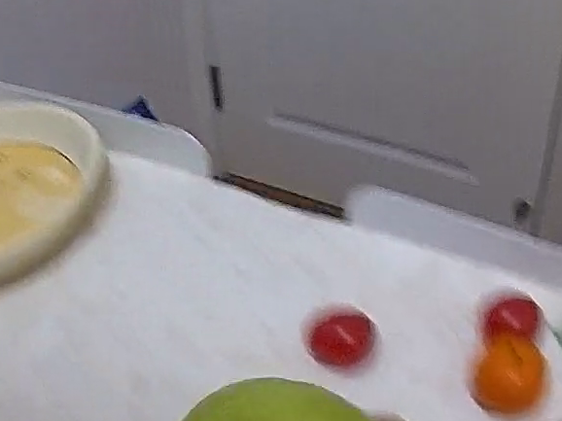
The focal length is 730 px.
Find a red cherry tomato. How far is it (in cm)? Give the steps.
Location: (340, 338)
Edges: (305, 338), (374, 338)
Apparent size = 374 - 305 = 69 px
True size: about 3.5 cm
Depth = focal length * true size / apparent size = 730 * 3.5 / 69 = 37.0 cm
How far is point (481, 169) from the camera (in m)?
1.386
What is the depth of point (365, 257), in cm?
42.4
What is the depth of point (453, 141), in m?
1.383
